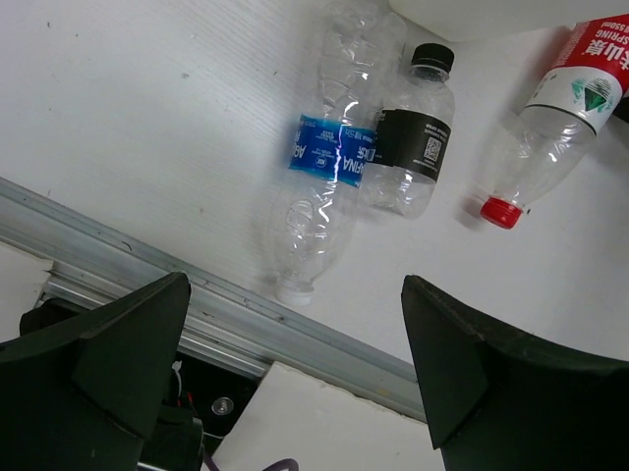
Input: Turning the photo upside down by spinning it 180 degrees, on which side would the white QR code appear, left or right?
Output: Left.
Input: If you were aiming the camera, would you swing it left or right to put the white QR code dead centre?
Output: Right.
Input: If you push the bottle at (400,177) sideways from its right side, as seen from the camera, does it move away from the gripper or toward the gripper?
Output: Toward the gripper.
